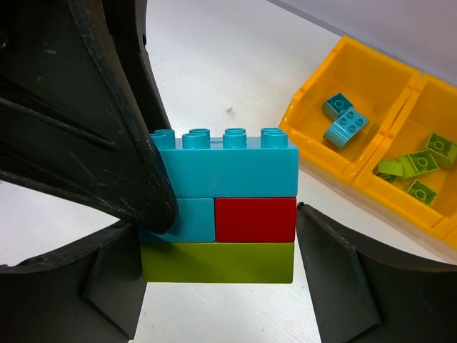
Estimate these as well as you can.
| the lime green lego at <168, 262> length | 0.065m. |
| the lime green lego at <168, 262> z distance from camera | 0.119m. |
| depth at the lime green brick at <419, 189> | 0.370m. |
